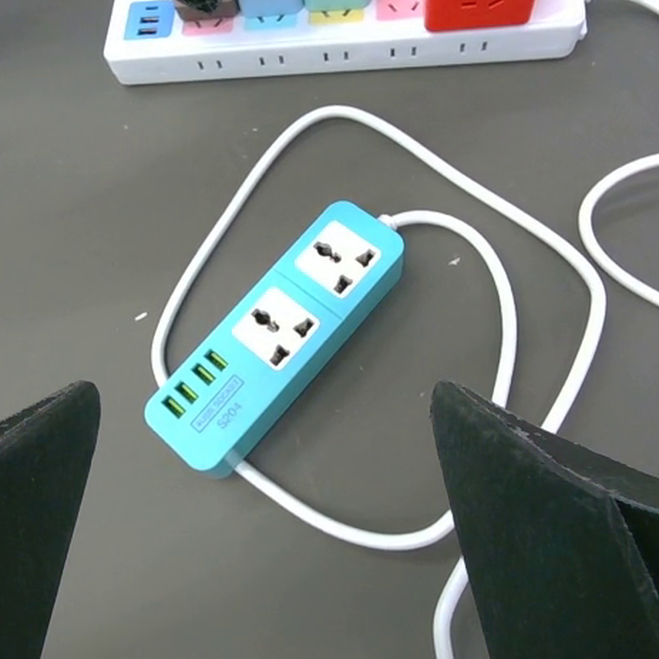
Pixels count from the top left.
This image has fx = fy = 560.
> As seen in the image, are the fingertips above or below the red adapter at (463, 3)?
Below.
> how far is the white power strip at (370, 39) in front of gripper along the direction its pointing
Approx. 27 centimeters.
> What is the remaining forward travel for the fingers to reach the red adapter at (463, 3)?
Approx. 26 centimeters.
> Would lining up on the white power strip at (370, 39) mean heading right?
Yep.
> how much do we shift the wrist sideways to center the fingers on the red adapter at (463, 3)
Right: 11 centimeters.
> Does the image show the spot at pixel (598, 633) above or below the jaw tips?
Below.
